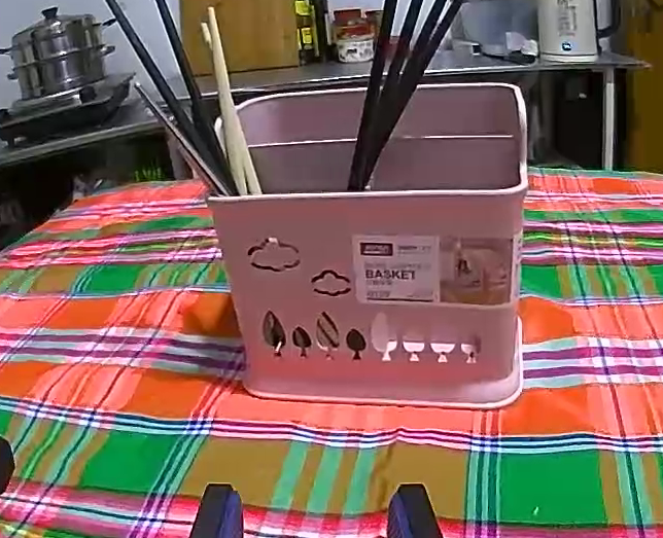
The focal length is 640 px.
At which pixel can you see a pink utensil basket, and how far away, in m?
(377,274), 0.289 m

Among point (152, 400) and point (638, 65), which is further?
point (638, 65)

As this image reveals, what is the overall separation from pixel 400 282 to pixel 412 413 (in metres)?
0.065

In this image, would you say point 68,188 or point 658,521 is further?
point 68,188

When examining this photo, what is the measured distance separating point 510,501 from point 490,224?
116mm

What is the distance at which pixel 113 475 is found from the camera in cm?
28.0

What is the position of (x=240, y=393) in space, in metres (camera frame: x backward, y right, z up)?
(-0.334, -0.049, -0.067)

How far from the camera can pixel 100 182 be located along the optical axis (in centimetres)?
143.2

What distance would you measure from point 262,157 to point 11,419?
20.4cm

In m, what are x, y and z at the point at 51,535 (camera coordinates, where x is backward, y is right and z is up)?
(-0.246, -0.126, -0.117)

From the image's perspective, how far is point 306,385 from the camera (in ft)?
1.069

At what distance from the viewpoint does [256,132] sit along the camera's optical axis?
0.352m

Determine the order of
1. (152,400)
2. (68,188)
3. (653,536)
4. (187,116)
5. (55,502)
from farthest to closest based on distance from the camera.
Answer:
(68,188)
(152,400)
(187,116)
(55,502)
(653,536)

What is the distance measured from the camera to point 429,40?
275 mm

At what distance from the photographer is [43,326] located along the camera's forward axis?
42.1 centimetres

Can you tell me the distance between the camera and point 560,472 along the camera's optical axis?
0.251m

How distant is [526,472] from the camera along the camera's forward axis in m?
0.255

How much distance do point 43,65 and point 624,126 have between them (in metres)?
1.505
